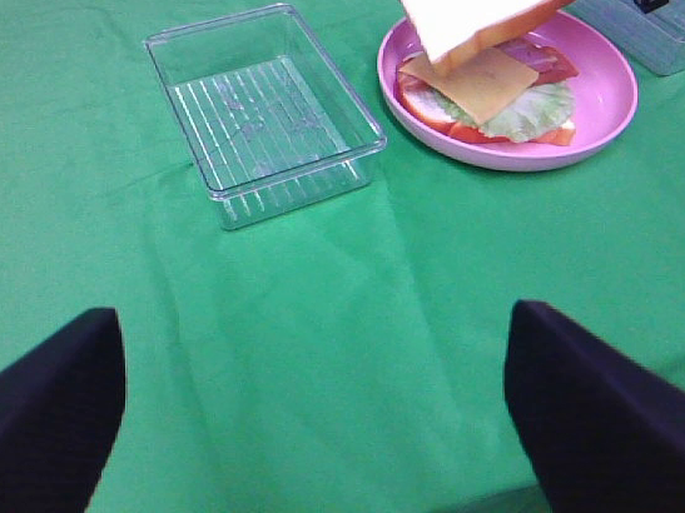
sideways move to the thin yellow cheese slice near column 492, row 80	right by 15.1 cm
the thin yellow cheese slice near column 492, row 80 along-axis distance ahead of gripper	39.6 cm
